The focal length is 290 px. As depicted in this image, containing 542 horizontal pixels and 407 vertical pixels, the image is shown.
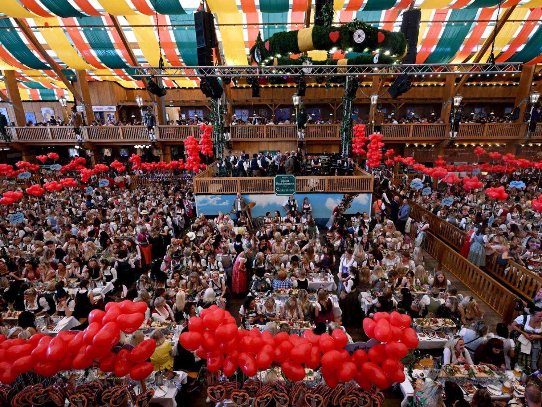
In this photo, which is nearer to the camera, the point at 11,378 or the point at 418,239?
the point at 11,378

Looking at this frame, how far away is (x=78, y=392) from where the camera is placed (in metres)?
3.75

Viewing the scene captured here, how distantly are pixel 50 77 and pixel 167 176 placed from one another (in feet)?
33.4

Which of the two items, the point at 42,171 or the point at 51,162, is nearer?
the point at 42,171

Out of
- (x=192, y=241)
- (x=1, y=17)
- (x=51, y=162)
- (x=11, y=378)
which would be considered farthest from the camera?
(x=51, y=162)

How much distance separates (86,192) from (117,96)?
388 inches

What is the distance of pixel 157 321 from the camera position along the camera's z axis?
5345 mm

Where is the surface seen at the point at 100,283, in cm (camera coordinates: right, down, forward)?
(-390, 183, 675)

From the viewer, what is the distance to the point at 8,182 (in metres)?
16.8

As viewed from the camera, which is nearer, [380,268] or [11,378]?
[11,378]

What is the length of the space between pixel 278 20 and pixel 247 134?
6422mm

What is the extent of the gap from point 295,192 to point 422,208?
537cm

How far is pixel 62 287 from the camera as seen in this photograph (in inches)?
224

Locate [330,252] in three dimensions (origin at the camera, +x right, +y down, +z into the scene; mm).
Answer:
(1462, 1185, 7053)

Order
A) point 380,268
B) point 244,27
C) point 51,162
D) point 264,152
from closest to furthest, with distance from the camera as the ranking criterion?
point 380,268
point 244,27
point 264,152
point 51,162

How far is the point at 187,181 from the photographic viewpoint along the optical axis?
18.9 meters

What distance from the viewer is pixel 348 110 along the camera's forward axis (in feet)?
48.3

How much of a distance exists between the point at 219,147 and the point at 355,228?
25.6ft

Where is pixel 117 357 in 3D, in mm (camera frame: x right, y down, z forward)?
(-1951, 1958, 3735)

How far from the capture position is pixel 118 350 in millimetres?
3849

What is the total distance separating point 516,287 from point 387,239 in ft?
10.6

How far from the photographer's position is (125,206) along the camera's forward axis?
486 inches

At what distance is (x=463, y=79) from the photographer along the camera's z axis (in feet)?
50.0
